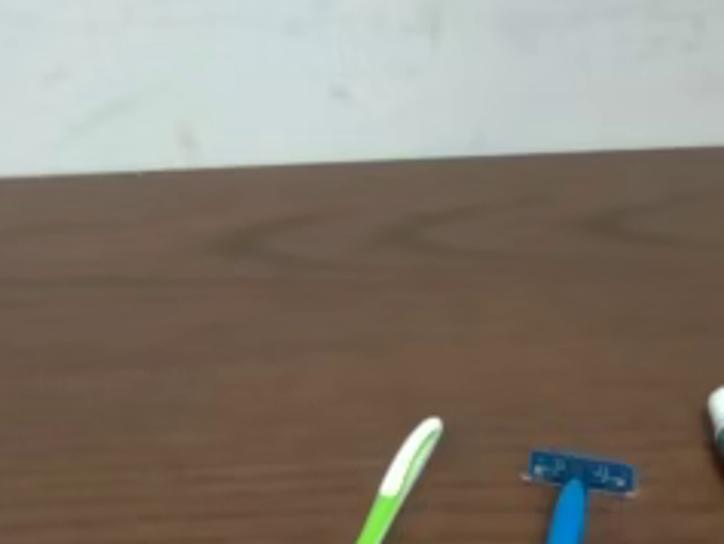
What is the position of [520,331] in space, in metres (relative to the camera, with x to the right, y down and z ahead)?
(0.074, 0.028, 0.452)

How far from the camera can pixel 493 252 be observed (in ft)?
1.699

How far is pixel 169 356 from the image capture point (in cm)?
45.2

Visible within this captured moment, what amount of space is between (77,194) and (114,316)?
143 mm

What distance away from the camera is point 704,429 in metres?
0.380

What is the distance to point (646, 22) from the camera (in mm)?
587

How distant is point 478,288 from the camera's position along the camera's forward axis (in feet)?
1.599

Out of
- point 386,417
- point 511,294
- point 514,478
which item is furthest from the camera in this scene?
point 511,294

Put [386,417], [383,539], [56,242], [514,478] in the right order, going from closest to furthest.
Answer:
[383,539] → [514,478] → [386,417] → [56,242]

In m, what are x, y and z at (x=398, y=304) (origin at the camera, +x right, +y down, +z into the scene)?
(0.019, 0.016, 0.477)

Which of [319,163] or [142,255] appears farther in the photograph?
[319,163]

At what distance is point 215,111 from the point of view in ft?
1.990

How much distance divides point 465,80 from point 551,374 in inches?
9.49

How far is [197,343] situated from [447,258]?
5.30 inches

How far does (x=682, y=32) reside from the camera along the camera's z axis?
1.939 ft

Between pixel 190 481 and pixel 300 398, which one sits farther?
pixel 300 398

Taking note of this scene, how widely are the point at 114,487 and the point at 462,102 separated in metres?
0.331

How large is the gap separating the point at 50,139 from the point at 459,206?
0.239 m

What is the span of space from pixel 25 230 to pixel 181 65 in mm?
125

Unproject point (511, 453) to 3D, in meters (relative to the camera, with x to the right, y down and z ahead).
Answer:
(0.058, 0.070, 0.376)

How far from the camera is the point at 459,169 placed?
609 millimetres

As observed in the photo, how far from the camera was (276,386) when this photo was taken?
16.76 inches
